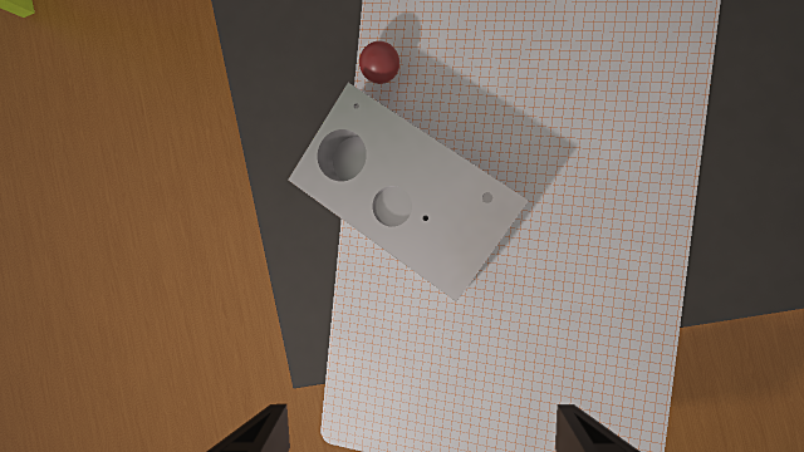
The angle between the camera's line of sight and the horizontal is 77°.
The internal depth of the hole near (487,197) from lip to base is 0.7cm.
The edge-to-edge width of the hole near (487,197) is 0.9cm.
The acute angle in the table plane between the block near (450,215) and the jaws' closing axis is 35°.
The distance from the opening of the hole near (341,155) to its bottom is 3.9cm.
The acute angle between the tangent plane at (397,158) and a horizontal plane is 0°.
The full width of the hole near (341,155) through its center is 4.8cm.
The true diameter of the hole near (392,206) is 3.7cm.
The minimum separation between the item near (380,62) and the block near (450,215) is 1.4cm.
